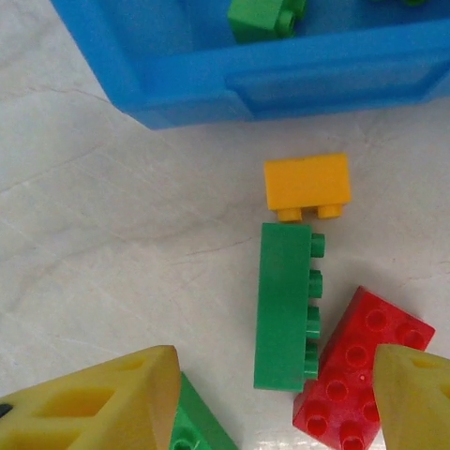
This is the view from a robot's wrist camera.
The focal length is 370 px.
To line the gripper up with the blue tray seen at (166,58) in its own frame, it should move 3.4 cm to the left and 6.9 cm up.
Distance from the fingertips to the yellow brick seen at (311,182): 7.1 cm.
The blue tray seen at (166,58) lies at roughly 11.7 cm from the camera.
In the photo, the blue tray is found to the left of the gripper.
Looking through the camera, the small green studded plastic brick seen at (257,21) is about 13.9 cm away.
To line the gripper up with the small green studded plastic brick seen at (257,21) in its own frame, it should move 0.6 cm to the left and 8.1 cm up.
